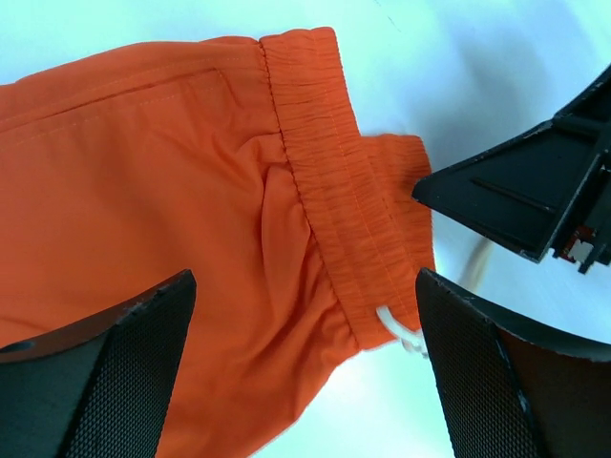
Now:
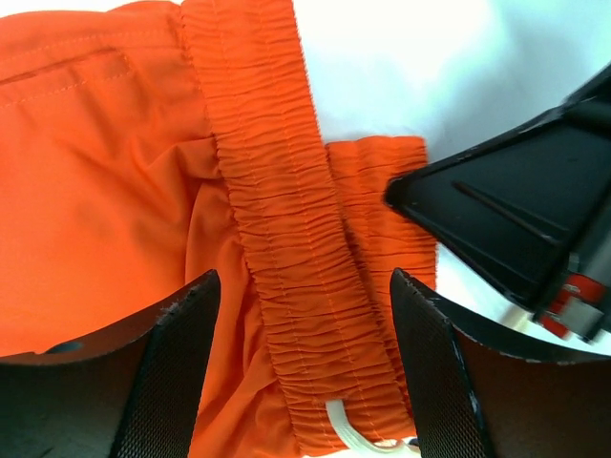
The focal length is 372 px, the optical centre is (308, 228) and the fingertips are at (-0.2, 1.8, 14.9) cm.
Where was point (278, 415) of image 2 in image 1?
[340, 325]
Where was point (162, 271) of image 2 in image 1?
[243, 229]
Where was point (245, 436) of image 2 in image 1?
[314, 346]
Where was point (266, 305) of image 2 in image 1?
[326, 251]
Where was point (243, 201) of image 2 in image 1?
[305, 178]
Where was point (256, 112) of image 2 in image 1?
[313, 115]
